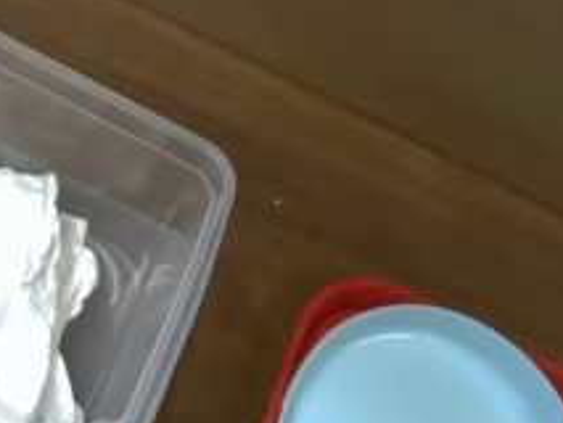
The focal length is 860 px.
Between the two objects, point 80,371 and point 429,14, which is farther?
point 429,14

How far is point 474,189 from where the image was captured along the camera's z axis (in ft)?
1.874

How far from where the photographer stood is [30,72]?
0.374 metres

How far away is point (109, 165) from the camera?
41.7 cm

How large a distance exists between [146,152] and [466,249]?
0.238m

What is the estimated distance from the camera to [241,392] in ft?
1.472

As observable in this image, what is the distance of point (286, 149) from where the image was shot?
1.738 feet

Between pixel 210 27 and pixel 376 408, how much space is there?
24.8cm

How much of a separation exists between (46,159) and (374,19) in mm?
199

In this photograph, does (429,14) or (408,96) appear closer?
(429,14)

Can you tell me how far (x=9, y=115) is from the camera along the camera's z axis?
0.408 meters

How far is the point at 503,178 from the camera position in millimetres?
579

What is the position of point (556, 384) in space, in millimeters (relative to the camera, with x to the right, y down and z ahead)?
(158, 102, 519)

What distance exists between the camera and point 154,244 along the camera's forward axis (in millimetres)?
458

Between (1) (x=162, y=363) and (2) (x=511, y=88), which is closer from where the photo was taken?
(1) (x=162, y=363)

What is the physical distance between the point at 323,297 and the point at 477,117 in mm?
152

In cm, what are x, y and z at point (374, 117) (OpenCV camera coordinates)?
(5.6, -5.8, 56.2)

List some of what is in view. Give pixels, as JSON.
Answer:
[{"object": "clear tub", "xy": [183, 218]}]
